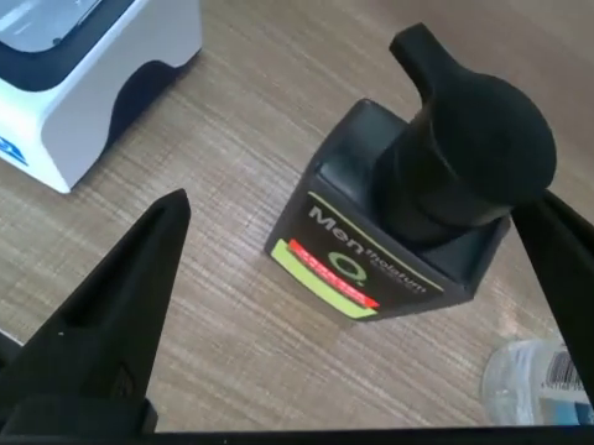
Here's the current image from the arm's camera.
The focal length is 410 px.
Query: Would you say the spot at [139, 239] lies more than 50 millimetres from where the camera is?
Result: yes
Query: How far away does the spot at [189, 417] sit from the point where this was shot? Roughly is fine. Write numbers in words.
Result: one hundred seventy-three millimetres
Query: depth of the spot at [345, 408]
Roughly is fine. Write numbers in words.
Result: one hundred eighty-five millimetres
Query: Of the spot at [15, 281] and the spot at [521, 281], which is a longer way from the camera?
Result: the spot at [521, 281]
Query: Check: the spot at [47, 110] nearer than 94 millimetres to camera?
Result: no
Query: the depth at the spot at [272, 178]? Roughly is fine. Write numbers in words.
Result: two hundred fourteen millimetres
Query: How long would a straight line from the spot at [47, 110] to the spot at [521, 281] be? Roughly is fine. Write numbers in words.
Result: two hundred forty-four millimetres
Query: I want to know how far the spot at [139, 239] is from the spot at [189, 417]. Roughly is fine. Write numbers in words.
Result: one hundred twelve millimetres
